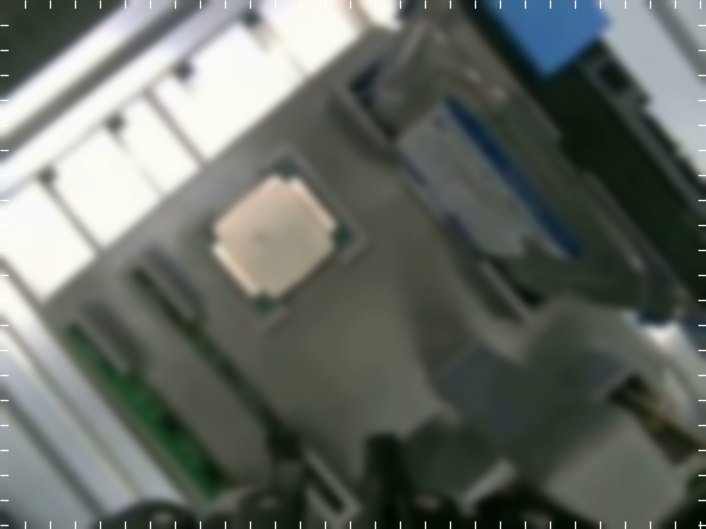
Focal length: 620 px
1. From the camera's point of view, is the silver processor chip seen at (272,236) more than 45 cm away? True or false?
false
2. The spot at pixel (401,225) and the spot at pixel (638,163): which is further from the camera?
spot at pixel (401,225)
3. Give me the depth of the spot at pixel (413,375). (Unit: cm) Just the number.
29
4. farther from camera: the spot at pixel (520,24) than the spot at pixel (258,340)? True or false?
false
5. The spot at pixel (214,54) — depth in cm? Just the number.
28
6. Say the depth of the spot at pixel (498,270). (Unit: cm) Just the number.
26
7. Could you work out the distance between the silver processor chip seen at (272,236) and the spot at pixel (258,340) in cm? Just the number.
5
